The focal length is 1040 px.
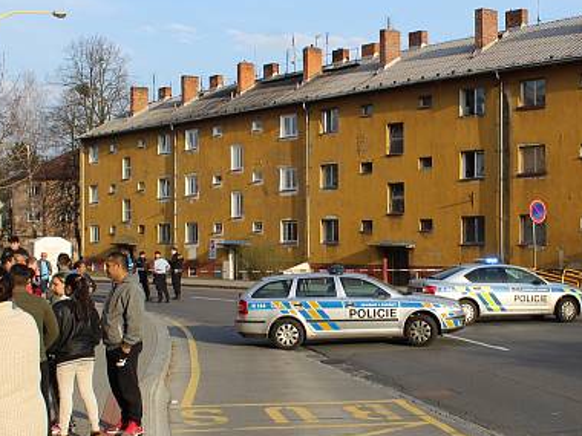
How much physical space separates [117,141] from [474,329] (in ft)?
173

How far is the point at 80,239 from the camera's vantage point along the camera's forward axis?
7921 cm

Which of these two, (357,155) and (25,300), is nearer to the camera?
(25,300)

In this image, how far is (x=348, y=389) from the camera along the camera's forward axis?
14.2m

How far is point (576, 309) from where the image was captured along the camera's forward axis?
24954mm

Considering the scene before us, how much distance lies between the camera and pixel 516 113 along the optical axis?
44.8 m

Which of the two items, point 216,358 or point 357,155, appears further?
point 357,155

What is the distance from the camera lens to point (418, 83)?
4894 centimetres

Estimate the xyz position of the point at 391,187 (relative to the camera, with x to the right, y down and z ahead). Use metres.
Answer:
(4.94, -1.52, 50.94)

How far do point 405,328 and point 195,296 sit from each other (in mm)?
21260

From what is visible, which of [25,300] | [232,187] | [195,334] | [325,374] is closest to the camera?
[25,300]

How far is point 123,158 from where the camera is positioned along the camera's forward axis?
71910 mm

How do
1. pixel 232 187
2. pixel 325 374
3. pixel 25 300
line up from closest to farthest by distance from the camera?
1. pixel 25 300
2. pixel 325 374
3. pixel 232 187

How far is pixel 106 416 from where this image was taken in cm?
1138

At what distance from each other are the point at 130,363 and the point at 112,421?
1385 mm

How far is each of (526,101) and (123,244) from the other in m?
34.6

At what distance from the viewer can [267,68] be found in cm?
6671

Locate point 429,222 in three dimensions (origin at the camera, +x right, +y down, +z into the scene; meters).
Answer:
(6.51, 0.20, 48.40)

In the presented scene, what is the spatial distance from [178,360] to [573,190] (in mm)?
27794

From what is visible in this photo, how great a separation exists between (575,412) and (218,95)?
192 feet

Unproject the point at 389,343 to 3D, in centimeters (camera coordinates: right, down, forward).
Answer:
(196, 249, 2042)

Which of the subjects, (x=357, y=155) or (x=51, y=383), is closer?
(x=51, y=383)

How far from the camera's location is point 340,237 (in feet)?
175
